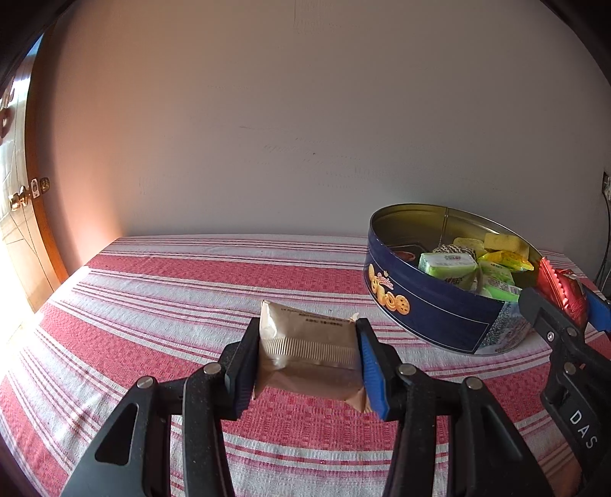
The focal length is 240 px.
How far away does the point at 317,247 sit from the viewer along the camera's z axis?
1.163 ft

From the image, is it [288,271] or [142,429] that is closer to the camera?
[142,429]

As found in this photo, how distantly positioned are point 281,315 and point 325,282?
6.93 inches

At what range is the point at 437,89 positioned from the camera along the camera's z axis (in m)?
0.237

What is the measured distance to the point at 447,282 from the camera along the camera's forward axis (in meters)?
0.167

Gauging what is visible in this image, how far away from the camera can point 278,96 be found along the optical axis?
279 mm

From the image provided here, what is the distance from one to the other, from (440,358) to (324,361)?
0.145 meters

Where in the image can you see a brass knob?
(19, 199)

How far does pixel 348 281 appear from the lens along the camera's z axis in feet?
0.909

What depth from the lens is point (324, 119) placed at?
0.295 metres

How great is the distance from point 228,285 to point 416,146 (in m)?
0.331

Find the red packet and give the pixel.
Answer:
(561, 290)

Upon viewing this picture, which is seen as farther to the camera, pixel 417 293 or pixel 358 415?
pixel 417 293

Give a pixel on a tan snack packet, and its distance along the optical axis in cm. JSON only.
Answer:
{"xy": [309, 344], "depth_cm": 9.5}

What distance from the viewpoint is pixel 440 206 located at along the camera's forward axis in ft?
1.099

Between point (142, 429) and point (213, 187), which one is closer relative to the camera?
point (142, 429)

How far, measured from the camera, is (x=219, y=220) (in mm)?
397

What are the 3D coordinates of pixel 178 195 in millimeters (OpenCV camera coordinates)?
(-239, -122, 375)

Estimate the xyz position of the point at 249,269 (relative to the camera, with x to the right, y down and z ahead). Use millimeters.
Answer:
(-78, 10, 303)

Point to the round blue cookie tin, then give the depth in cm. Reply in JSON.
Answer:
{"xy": [428, 306], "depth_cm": 17.5}

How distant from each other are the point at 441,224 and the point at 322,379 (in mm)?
347
